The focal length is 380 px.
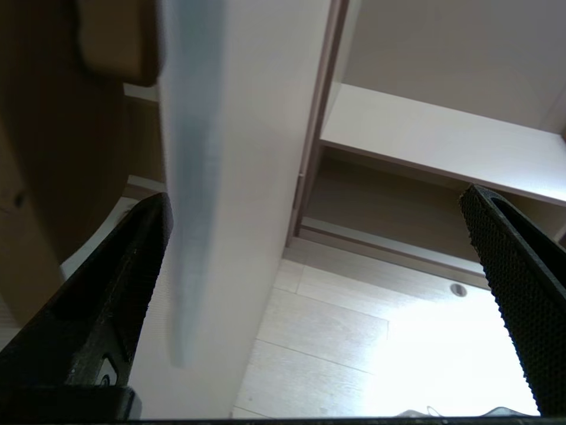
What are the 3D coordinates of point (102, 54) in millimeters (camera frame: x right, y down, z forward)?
(-45, -40, 97)

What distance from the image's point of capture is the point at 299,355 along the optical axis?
104.8cm

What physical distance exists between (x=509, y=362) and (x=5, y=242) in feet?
4.33

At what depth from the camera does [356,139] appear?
46.09 inches

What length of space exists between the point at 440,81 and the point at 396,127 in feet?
1.03

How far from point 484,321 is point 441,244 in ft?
0.95

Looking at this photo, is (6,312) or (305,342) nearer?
(6,312)

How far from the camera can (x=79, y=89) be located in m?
0.10

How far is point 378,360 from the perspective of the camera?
106.2cm

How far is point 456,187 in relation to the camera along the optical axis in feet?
5.33

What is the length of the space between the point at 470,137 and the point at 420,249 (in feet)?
1.34

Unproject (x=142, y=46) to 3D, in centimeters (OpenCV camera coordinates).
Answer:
(-3.6, -4.2, 9.8)

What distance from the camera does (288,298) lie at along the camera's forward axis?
3.874 feet

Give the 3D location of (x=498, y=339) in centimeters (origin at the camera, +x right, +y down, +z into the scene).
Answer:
(65.7, 38.6, 116.3)

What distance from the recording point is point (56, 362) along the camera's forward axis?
0.217 feet

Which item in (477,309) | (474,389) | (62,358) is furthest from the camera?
(477,309)

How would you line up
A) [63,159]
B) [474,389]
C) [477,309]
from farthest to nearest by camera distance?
[477,309], [474,389], [63,159]

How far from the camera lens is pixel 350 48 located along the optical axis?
55.44 inches

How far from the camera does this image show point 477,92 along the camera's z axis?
4.587 ft

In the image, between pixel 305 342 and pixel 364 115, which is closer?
pixel 305 342

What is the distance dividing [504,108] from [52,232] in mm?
1615

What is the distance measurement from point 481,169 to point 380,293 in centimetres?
48.3

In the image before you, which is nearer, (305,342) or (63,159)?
(63,159)
